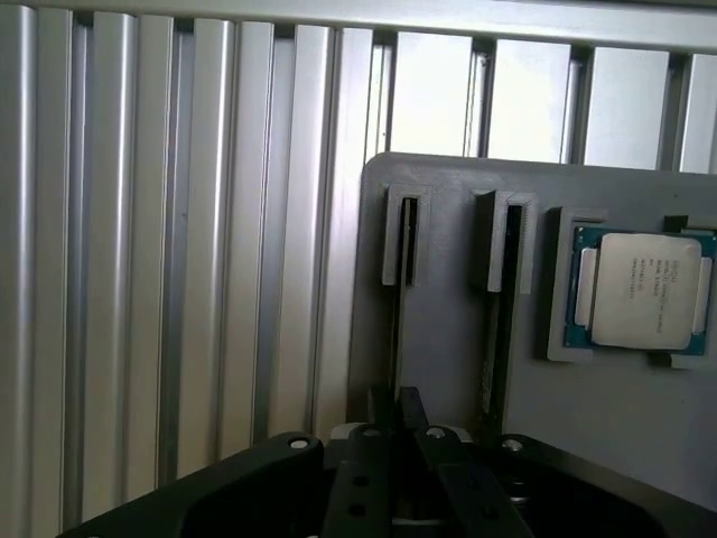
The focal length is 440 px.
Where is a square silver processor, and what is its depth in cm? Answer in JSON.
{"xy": [648, 271], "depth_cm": 15.9}
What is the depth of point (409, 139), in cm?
17.7
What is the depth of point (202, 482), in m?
0.085
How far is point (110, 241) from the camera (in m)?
0.180
